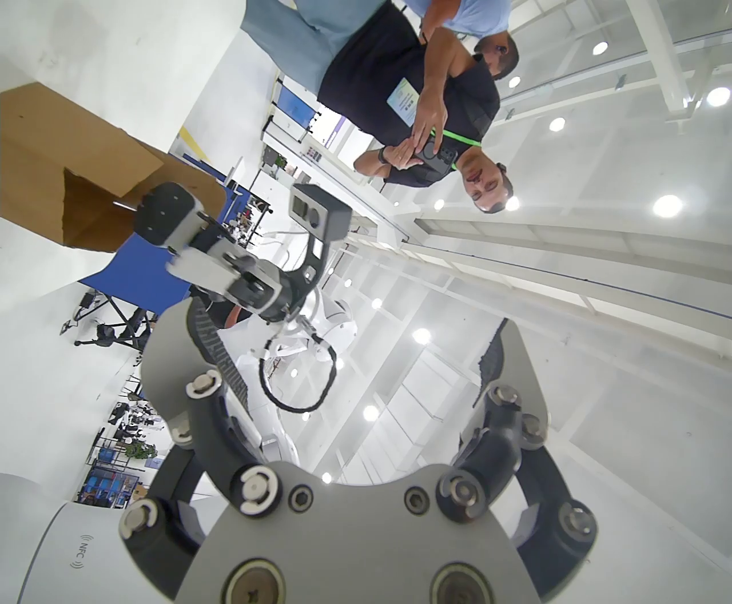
The black stand at pixel (110, 322) to the blue panel at pixel (122, 269), how far in cm? Roughly is fine. Leave out the unit. -> 268
Which lies at a shorter distance from the camera: the blue panel at pixel (122, 269) or the black stand at pixel (110, 322)? -> blue panel
depth of the point at (221, 246)
In cm, please. Roughly is fine. Leave out the unit. -> 25
How far does the point at (250, 83) lie from the point of view of this shot in cm? Roughly is fine. Leave out the unit. -> 349
Give me the range from the camera to the point at (619, 190). In cm, please. Roughly is fine. Leave out the unit. -> 315
